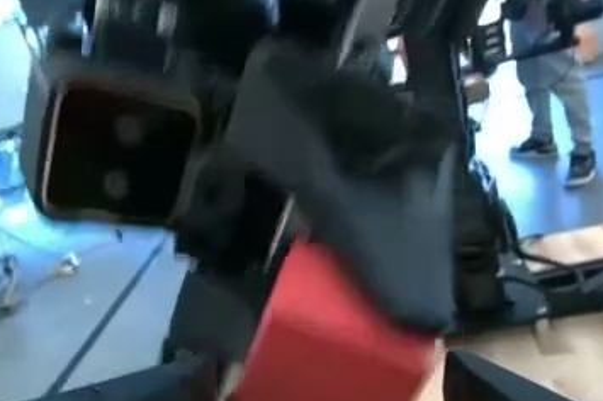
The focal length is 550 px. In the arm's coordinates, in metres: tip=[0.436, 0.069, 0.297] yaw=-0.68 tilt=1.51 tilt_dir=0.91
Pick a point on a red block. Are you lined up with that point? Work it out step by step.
Red block: at (326, 379)
Going straight down, the gripper lands at: (328, 378)
Offset right in the picture ~ 0.001 m
Offset up in the picture ~ -0.011 m
Picture right, in the arm's axes = (cos(yaw), sin(yaw)) = (cos(-0.68), sin(-0.68)) = (0.778, -0.629)
Picture up, in the arm's axes = (-sin(yaw), cos(yaw)) = (0.629, 0.778)
Move = offset right * picture right + offset up * picture up = 0.001 * (0.778, -0.629) + (-0.011) * (0.629, 0.778) = (-0.006, -0.009) m
Goal = tip + move = (0.436, 0.069) + (-0.006, -0.009) = (0.430, 0.060) m
Distance to move = sqrt((-0.006)**2 + (-0.009)**2) = 0.011 m
Lined up (within 0.02 m)? 0.011 < 0.02, so yes
